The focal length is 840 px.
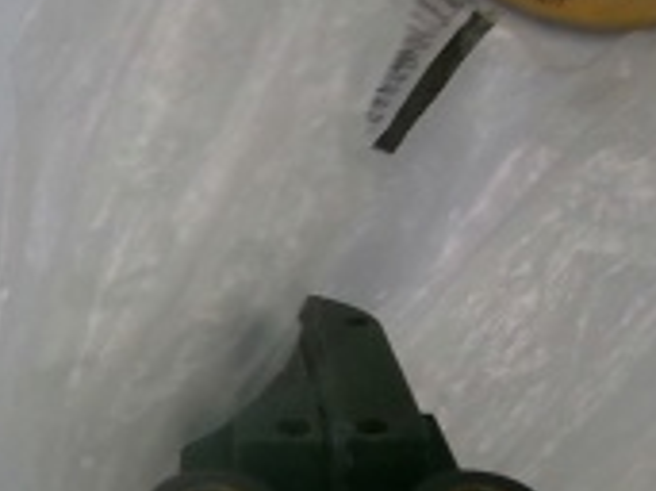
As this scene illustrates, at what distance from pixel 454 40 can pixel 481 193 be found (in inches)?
1.00

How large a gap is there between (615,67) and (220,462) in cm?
10.5

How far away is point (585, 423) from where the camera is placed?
0.407 ft

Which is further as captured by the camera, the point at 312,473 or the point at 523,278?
the point at 523,278

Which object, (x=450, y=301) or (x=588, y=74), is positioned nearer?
(x=450, y=301)

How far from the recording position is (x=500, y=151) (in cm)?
14.7

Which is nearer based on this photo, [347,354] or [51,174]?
[347,354]

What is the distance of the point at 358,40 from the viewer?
0.446ft

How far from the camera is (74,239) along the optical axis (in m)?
0.116

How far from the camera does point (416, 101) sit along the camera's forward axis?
0.440 feet

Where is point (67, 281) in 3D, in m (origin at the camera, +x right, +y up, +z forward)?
(-0.037, -0.005, 0.113)

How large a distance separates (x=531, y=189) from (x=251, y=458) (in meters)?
0.084

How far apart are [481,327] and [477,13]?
2.12 inches

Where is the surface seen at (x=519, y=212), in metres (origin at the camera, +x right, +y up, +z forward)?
(0.030, 0.005, 0.138)

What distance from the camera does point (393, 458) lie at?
0.078 meters

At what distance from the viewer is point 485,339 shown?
12.3 centimetres

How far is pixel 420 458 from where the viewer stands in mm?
78
